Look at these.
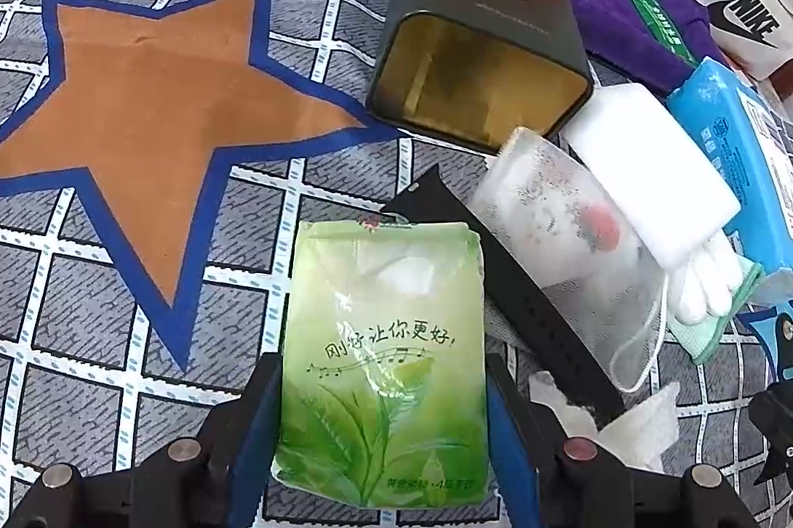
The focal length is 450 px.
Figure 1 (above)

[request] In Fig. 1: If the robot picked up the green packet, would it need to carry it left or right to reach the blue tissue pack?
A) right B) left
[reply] A)
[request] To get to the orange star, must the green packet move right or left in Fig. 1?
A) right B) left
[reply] B)
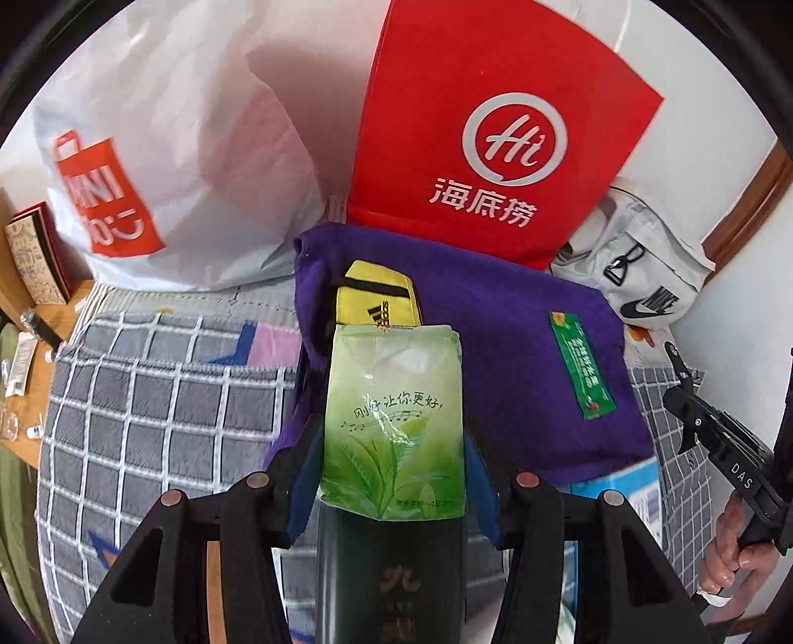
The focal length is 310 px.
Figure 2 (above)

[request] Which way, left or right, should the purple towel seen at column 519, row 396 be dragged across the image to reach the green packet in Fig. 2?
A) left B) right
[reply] A)
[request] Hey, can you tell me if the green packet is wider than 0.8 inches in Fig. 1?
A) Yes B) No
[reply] A)
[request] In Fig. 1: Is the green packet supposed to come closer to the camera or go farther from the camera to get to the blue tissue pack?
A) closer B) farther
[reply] B)
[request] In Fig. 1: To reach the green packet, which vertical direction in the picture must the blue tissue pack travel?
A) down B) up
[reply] A)
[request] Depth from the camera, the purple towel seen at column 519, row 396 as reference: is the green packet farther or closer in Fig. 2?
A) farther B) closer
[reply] B)
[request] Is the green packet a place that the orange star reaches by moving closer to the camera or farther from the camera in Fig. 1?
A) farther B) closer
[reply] B)
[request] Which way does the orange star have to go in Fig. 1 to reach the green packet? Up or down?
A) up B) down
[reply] B)
